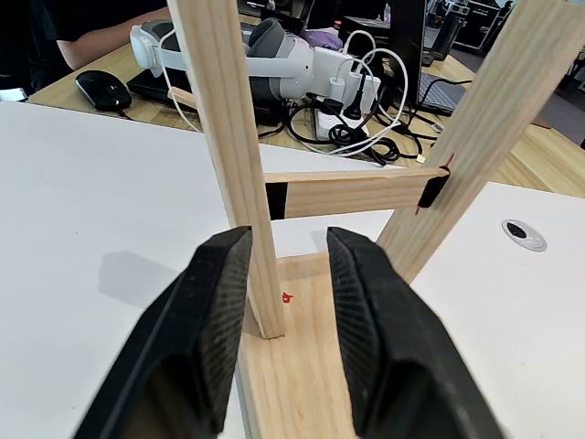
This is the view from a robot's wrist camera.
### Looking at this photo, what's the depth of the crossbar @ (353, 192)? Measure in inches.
6.0 inches

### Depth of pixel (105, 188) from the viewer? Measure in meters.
0.301 meters

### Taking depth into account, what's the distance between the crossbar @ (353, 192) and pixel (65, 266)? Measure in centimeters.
24.1 centimeters

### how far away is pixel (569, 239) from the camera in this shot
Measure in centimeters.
39.7 centimeters

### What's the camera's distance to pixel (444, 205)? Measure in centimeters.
17.1 centimeters

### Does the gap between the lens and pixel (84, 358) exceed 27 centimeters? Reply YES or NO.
NO

